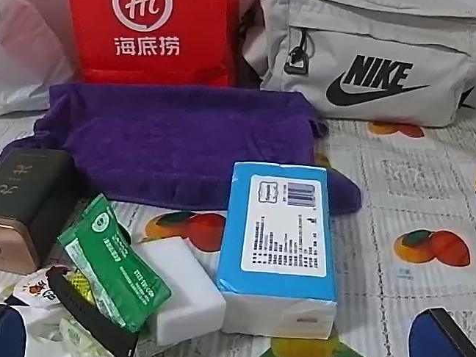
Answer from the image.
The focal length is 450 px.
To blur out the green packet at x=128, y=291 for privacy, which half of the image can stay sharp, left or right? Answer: right
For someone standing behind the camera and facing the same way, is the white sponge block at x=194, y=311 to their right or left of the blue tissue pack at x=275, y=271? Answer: left
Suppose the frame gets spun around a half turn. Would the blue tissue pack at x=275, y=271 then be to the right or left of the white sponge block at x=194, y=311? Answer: left
